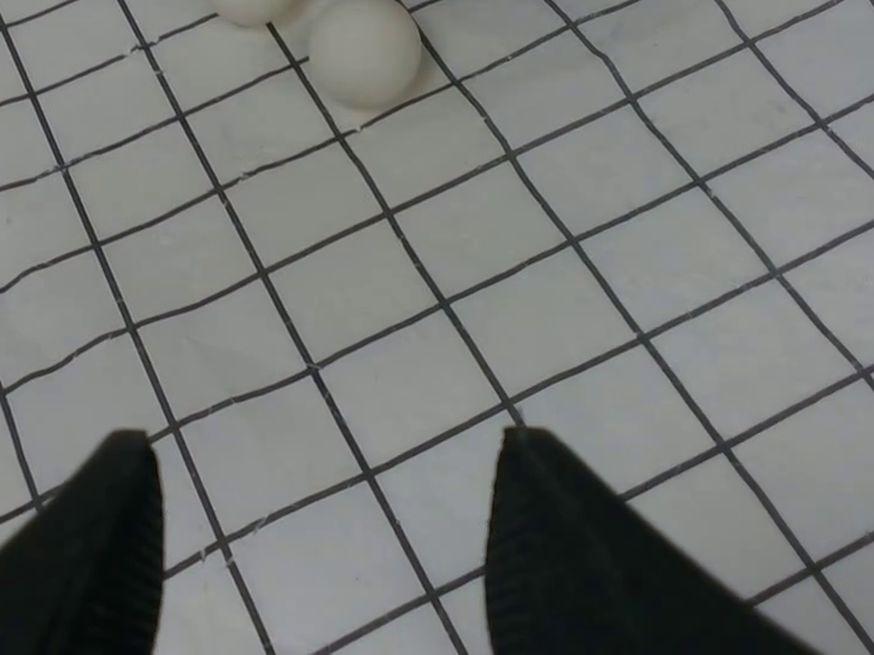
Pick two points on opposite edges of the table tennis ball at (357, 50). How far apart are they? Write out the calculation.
True size ≈ 4.0 cm
Endpoints: (309, 48), (422, 53)
Size in the image = √((422 − 309)² + (53 − 48)²) = 113 px
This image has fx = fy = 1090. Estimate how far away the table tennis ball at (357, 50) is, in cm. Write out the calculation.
Distance from the camera = focal length × true size / size in the image = 1090 × 4.0 / 113 = 38.6 cm
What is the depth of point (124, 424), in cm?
35.1
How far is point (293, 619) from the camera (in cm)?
31.3
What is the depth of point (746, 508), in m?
0.314
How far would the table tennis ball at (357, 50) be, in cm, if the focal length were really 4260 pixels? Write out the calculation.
Distance from the camera = focal length × true size / size in the image = 4260 × 4.0 / 113 = 150.8 cm
